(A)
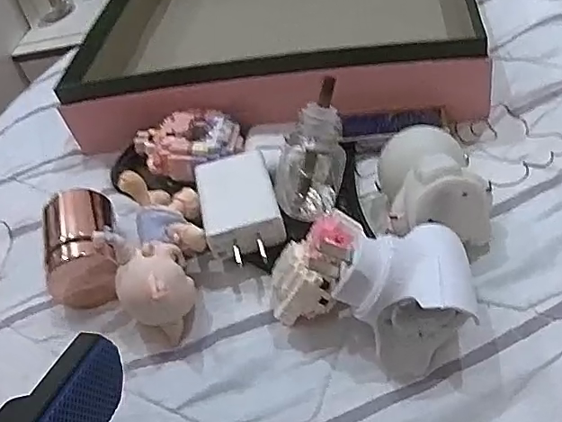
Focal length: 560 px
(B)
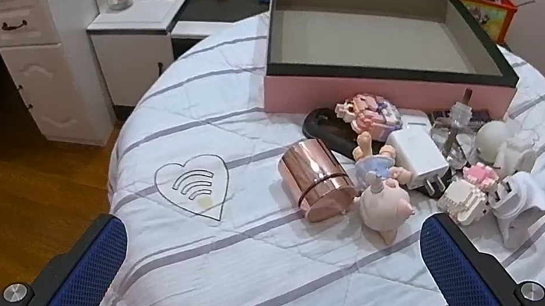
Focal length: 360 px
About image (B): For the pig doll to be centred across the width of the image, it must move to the left.
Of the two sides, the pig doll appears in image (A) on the left.
